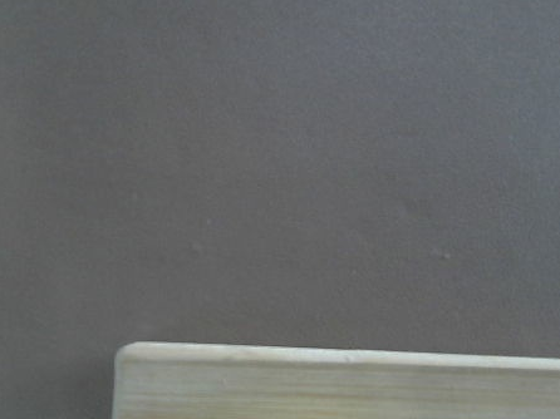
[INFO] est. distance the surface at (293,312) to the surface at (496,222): 2.7 inches
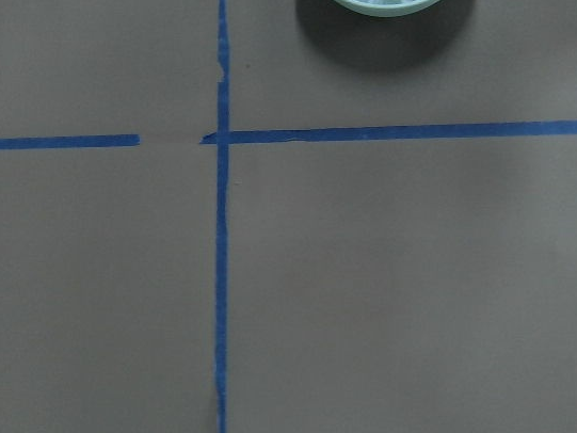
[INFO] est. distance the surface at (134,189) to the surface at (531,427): 13.7 inches
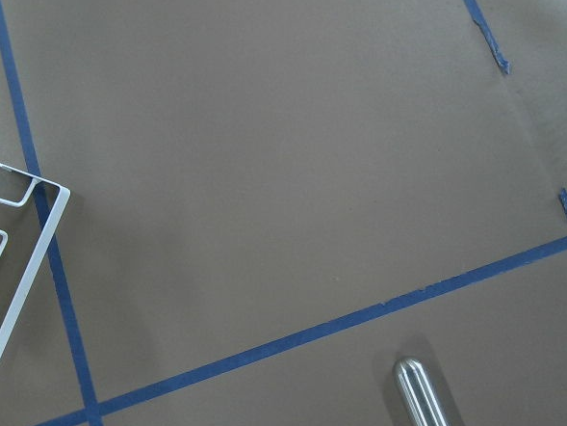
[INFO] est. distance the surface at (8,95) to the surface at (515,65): 17.2 inches
